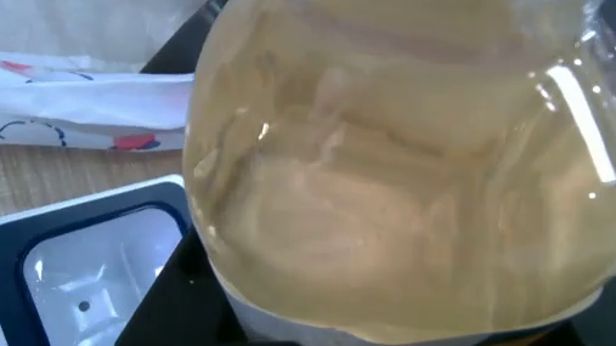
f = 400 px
Operator: Tell me the distance from the viewpoint to the spot at pixel (26, 163). Answer in cm. Use a full sentence.
Robot: From the lens, the spot at pixel (26, 163) is about 24.4 centimetres away.
Operator: What distance separates the spot at pixel (74, 328) from the camera? Answer in cm. Use a full sentence.
Robot: The z-distance from the camera to the spot at pixel (74, 328) is 18.3 centimetres.
Operator: Estimate how far from the lens the spot at pixel (56, 298) is. Answer in cm. Use a full sentence.
Robot: The spot at pixel (56, 298) appears at a camera distance of 18.2 centimetres.
